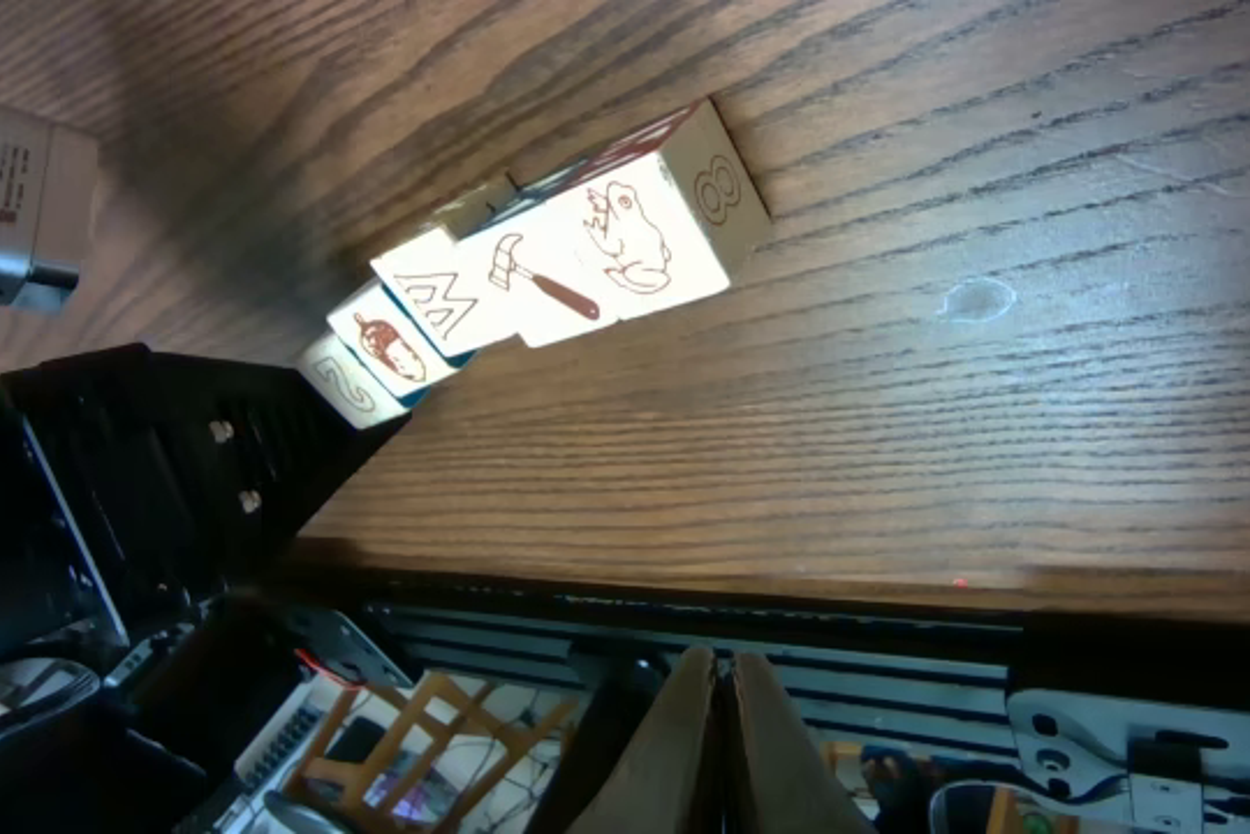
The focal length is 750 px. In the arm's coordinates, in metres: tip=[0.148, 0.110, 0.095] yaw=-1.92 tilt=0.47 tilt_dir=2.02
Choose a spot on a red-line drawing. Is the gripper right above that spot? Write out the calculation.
Red-line drawing: at (626, 235)
Going straight down, the gripper lands at: (881, 263)
Offset right in the image ~ -0.048 m
Offset up in the image ~ 0.014 m
Image right, in the arm's axes = (cos(yaw), sin(yaw)) = (cos(-1.92), sin(-1.92)) = (-0.342, -0.940)
Image up, in the arm's axes = (-sin(yaw), cos(yaw)) = (0.940, -0.342)
Move = offset right * image right + offset up * image up = -0.048 * (-0.342, -0.940) + 0.014 * (0.940, -0.342) = (0.030, 0.040) m
Goal = tip + move = (0.148, 0.110) + (0.030, 0.040) = (0.178, 0.150) m
Distance to move = sqrt(0.030**2 + 0.040**2) = 0.050 m
Lined up (within 0.02 m)? 0.050 >= 0.02, so no
